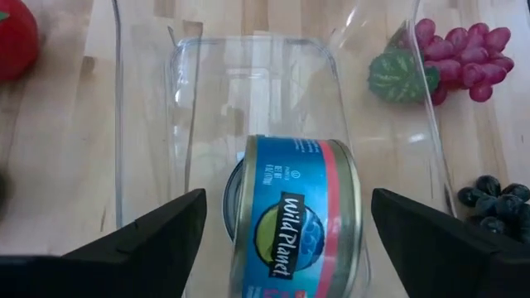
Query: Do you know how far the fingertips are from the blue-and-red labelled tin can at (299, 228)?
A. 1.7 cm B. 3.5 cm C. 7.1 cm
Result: A
